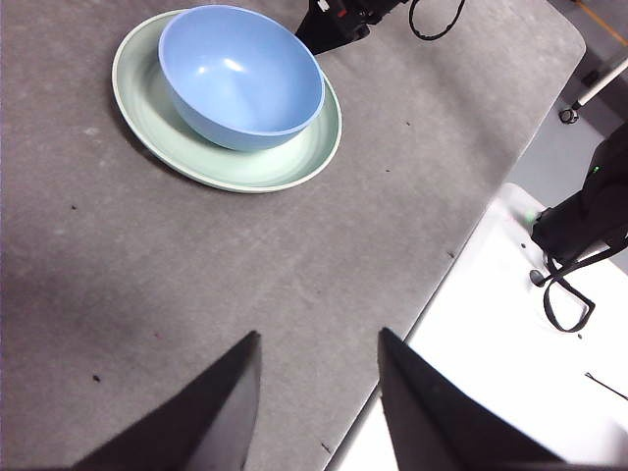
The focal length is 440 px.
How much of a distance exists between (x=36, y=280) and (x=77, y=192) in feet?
0.230

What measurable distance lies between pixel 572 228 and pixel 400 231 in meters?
0.179

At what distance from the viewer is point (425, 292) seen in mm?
410

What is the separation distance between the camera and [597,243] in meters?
0.437

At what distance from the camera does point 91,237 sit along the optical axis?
315 millimetres

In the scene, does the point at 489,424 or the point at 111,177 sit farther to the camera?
the point at 111,177

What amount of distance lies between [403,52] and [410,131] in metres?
0.130

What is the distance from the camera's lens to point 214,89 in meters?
0.416

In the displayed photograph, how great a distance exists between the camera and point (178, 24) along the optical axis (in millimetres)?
365

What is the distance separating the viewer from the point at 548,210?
0.515 meters

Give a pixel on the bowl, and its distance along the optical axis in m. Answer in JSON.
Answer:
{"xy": [240, 74], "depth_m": 0.431}

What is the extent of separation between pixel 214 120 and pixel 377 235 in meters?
0.179

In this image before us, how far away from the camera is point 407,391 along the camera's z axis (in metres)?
0.090

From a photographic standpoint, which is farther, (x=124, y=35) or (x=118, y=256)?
(x=124, y=35)

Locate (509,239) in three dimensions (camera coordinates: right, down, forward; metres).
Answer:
(0.204, 0.004, 0.484)

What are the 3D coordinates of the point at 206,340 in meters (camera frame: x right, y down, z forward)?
(-0.081, 0.074, 0.315)

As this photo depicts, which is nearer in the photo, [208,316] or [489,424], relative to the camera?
[489,424]

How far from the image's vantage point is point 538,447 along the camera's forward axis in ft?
0.230
